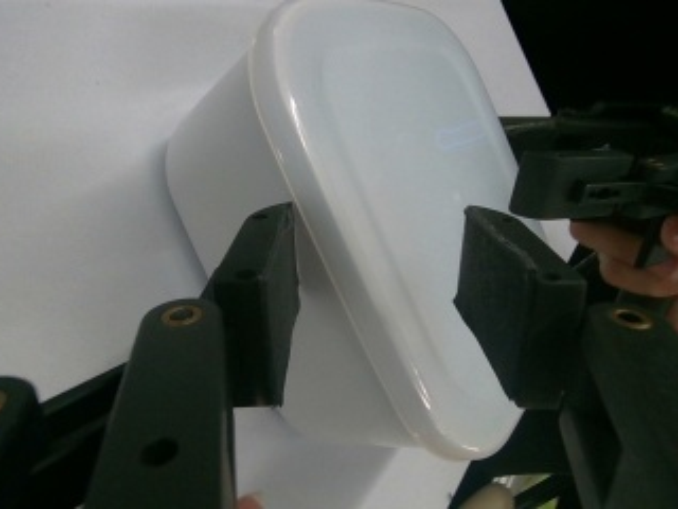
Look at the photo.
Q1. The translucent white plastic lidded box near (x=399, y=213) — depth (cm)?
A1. ~11.7 centimetres

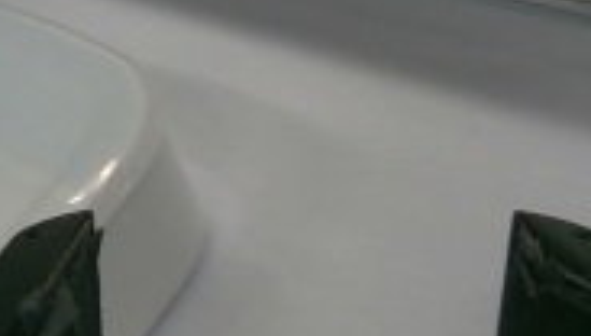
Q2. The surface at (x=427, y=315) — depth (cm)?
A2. ~19.3 centimetres

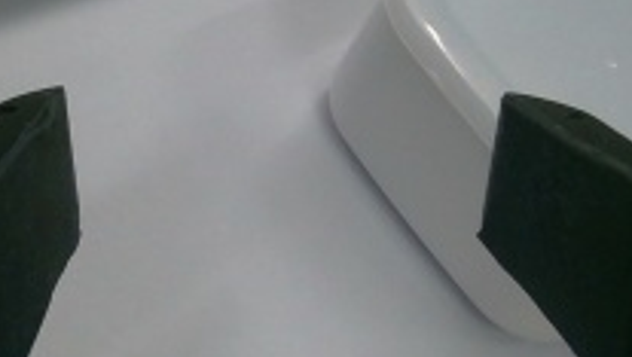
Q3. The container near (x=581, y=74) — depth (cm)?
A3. ~20.1 centimetres

